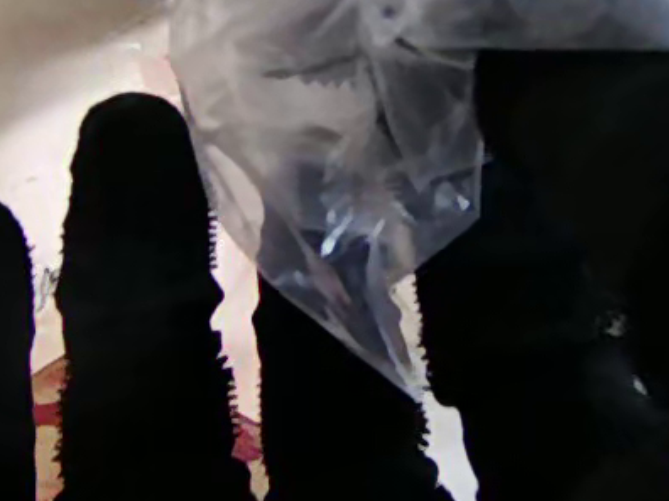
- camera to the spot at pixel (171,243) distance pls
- ~12.8cm
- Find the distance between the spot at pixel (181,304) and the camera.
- ~12.5cm
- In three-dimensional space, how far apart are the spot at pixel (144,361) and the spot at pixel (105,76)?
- ~14.7cm
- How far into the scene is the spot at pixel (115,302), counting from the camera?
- ~12.4cm
